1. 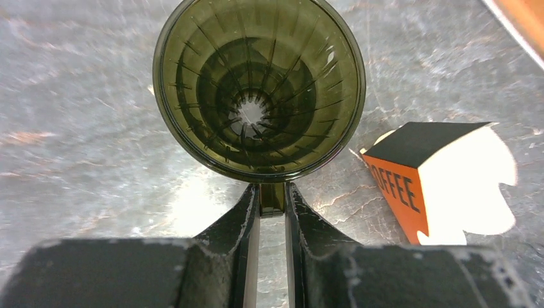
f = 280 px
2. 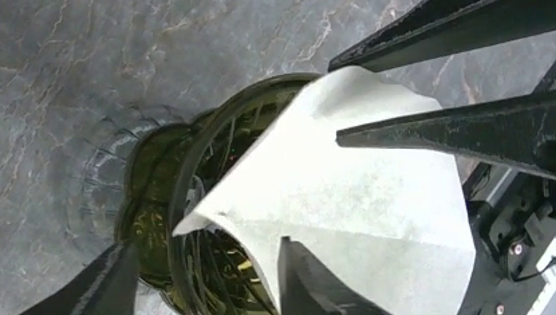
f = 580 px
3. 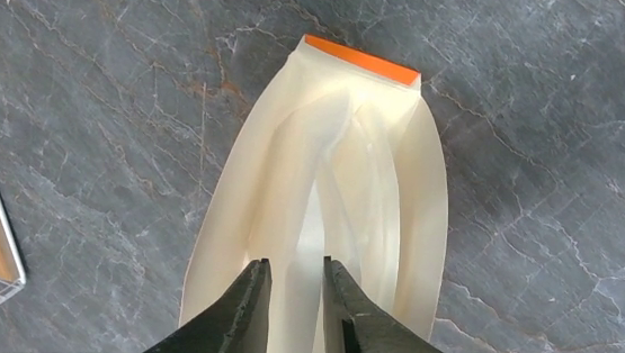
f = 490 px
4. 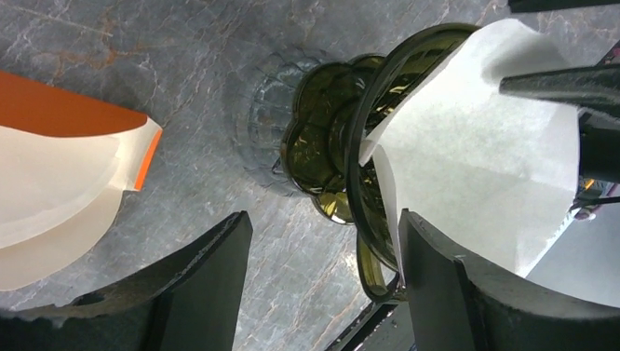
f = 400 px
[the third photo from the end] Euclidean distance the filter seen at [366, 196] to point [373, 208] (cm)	0.5
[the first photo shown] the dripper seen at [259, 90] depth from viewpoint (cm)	21.9
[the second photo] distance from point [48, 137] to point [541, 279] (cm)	45.6
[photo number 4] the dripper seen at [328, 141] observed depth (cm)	20.4
